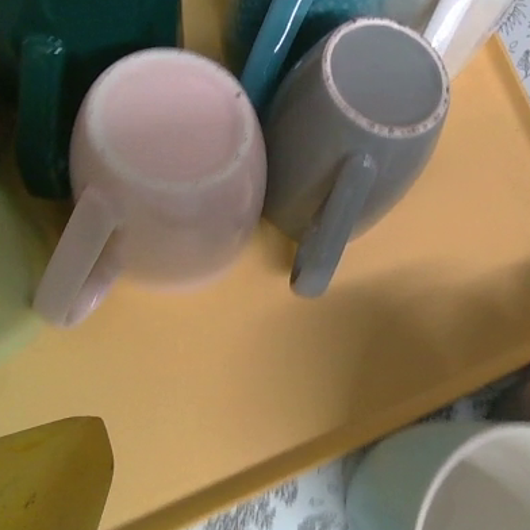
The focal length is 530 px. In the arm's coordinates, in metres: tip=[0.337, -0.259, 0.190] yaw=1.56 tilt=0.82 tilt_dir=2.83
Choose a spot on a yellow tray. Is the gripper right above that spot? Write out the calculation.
Yellow tray: pixel (227, 387)
Going straight down, the gripper lands at: (234, 428)
Error right in the image ≈ -0.004 m
Error up in the image ≈ 0.019 m
Image right, in the arm's axes = (cos(yaw), sin(yaw)) = (cos(1.56), sin(1.56)) = (0.011, 1.000)
Image up, in the arm's axes = (-sin(yaw), cos(yaw)) = (-1.000, 0.011)
Move = error right × image right + error up × image up = -0.004 × (0.011, 1.000) + 0.019 × (-1.000, 0.011) = (-0.019, -0.004) m
New position = tip + move = (0.337, -0.259) + (-0.019, -0.004) = (0.318, -0.263) m
Distance to move = √((-0.019)² + (-0.004)²) = 0.019 m
Lined up (within 0.02 m)? 0.019 < 0.02, so yes
